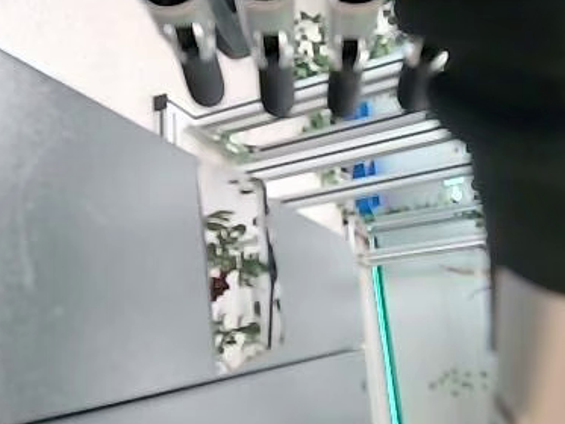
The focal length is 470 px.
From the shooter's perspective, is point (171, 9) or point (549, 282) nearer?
point (549, 282)

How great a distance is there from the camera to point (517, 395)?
88 mm

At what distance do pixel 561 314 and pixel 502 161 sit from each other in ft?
0.09

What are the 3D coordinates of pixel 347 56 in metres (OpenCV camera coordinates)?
(0.022, -0.050, 0.157)

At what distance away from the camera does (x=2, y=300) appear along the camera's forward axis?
17.2 centimetres

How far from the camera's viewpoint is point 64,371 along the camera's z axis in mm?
188

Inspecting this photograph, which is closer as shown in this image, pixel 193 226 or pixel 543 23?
pixel 543 23

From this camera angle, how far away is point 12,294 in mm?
176

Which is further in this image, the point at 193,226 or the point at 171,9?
the point at 193,226

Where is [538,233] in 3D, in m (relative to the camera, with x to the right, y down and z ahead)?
(0.039, 0.003, 0.068)

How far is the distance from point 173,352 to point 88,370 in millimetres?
55

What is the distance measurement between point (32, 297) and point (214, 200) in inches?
5.59

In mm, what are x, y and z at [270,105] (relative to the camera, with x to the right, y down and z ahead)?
(-4, -39, 179)

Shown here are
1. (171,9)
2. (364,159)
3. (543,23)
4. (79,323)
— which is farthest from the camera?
(364,159)

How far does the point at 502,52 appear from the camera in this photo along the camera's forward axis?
2.37 inches

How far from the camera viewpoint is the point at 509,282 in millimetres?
78

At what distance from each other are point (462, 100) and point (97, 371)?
18.6 centimetres

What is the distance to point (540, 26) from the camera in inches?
2.16

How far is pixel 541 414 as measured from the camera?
0.09 m

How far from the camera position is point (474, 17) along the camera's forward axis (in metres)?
0.06

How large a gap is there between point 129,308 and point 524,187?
19.7 centimetres

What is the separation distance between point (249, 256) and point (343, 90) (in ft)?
0.63

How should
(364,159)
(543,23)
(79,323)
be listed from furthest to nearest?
(364,159)
(79,323)
(543,23)
